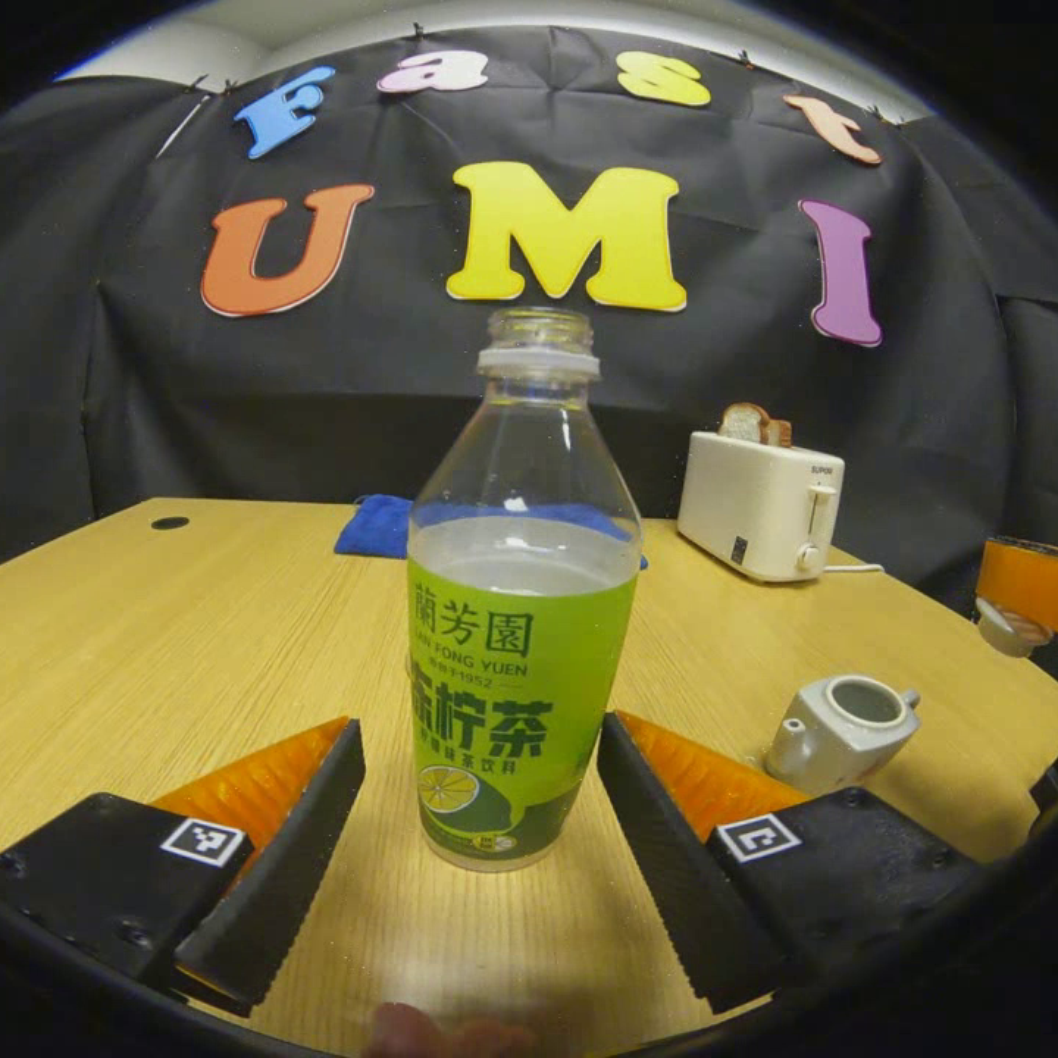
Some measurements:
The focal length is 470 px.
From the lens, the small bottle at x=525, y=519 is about 9.9 centimetres away.
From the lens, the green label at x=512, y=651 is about 10.1 centimetres away.
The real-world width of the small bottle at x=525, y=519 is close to 5.2 centimetres.
